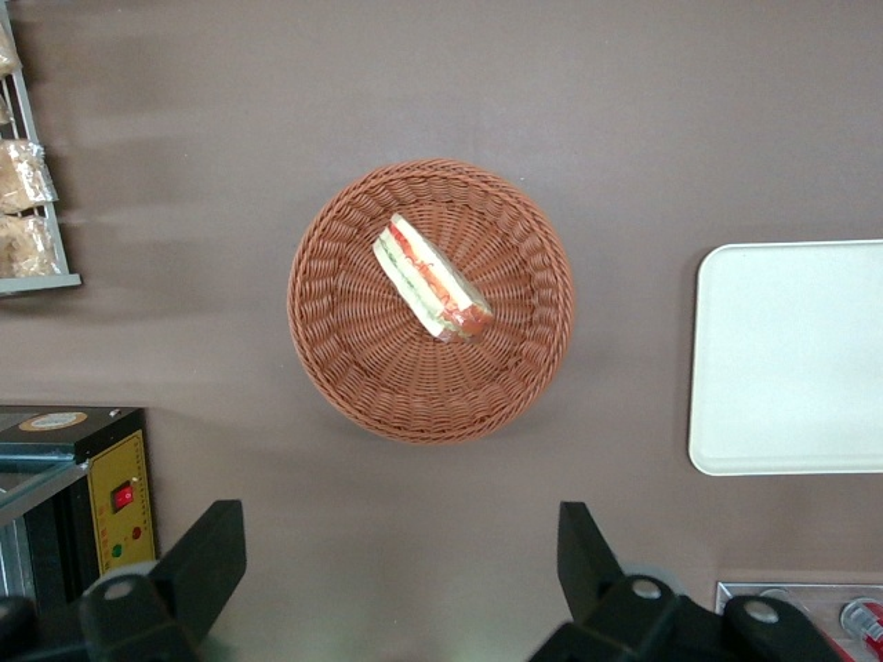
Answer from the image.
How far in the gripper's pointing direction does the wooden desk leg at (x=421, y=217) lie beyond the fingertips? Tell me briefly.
I'd need a view that shows the wooden desk leg, and this one doesn't.
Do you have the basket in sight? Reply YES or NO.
YES.
